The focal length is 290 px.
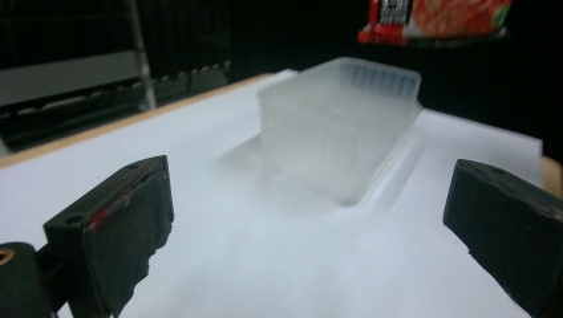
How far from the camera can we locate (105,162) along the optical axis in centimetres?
34.5

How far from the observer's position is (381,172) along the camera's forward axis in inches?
14.31

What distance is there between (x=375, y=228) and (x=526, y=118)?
50.7 centimetres

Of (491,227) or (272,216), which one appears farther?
(272,216)

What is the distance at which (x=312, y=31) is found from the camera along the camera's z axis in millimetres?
1246

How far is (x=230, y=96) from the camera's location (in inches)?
21.32

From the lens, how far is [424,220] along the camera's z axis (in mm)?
296

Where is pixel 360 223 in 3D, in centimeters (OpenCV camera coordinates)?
(7.9, 6.4, 28.8)

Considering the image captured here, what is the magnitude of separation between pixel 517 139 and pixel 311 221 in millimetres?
410

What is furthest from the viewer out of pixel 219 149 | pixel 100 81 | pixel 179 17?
pixel 179 17

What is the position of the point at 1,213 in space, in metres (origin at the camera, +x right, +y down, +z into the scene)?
(-0.262, 0.051, 0.268)

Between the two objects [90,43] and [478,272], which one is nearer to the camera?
[478,272]

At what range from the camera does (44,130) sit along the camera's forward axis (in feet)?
5.219

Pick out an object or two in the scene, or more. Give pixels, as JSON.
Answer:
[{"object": "packet", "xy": [440, 20]}]

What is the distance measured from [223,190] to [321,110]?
21.1cm

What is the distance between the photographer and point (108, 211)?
0.202 feet

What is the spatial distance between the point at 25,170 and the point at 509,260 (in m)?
0.429

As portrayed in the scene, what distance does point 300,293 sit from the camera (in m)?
0.221
